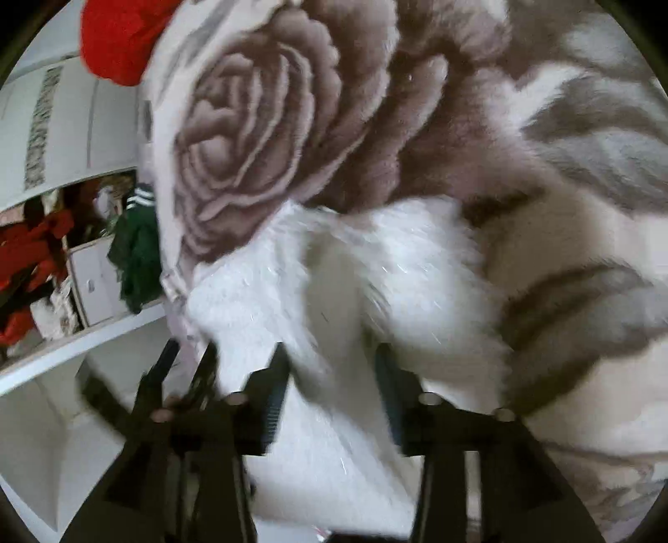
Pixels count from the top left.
**When you look at this photo, can you tell me which of the two, pixel (x=307, y=350) or pixel (x=155, y=120), is positioned farther away from the camera that took it?**
pixel (x=155, y=120)

**What is the distance between the camera and pixel (x=255, y=87)? A rough figure will do.**
around 16 cm

**Give me the range from the camera to pixel (x=212, y=113). A rough figure will do.**
around 21 cm

**I need the actual distance from pixel (x=241, y=130) to pixel (x=159, y=167), not the on-screen one. A rough figure will do.**
around 28 cm

**Could you check if pixel (x=241, y=130) is closer to the camera than 11 cm? Yes or no?**
no

**Which is the more faraway one, pixel (x=159, y=167) or pixel (x=213, y=97)?**
pixel (x=159, y=167)

